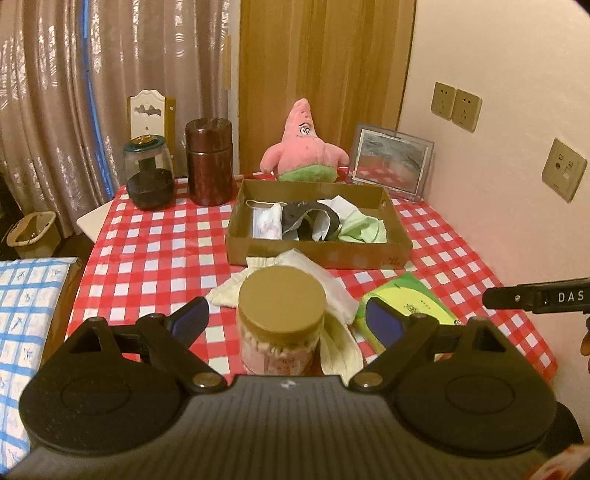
### What's the depth of the face mask at (266,221) in this frame?
About 20.9 in

### In terms of depth, which comes first from the camera: the light green cloth at (363,229) or the brown canister at (209,166)?
The light green cloth

### Give me the range from the camera to the pink star plush at (304,147).
About 24.8 in

### please estimate depth for the dark cloth at (305,219)
About 20.6 in

### So how far away from us is the tan-lidded jar at (281,295) in this picture?
About 11.1 in

### Tell me the distance from the camera to the surface at (228,339).
About 14.8 in

### How far does the green tissue pack at (412,295) lie from the point of view of this shot?
About 13.5 in

